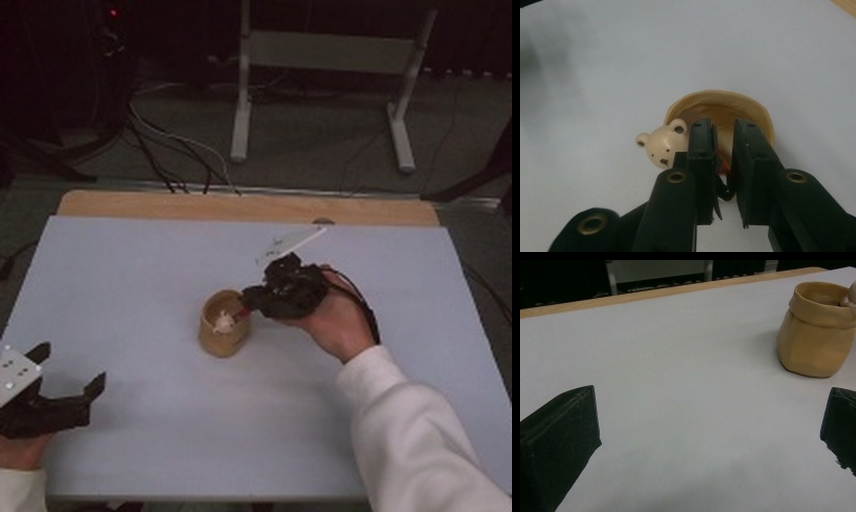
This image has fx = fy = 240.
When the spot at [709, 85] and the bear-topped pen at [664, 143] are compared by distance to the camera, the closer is the bear-topped pen at [664, 143].
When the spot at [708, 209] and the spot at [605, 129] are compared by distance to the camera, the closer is the spot at [708, 209].
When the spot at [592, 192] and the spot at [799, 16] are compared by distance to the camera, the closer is the spot at [592, 192].
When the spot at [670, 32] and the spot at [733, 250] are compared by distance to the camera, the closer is the spot at [733, 250].
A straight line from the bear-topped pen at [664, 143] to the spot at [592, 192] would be 13.6 cm long.
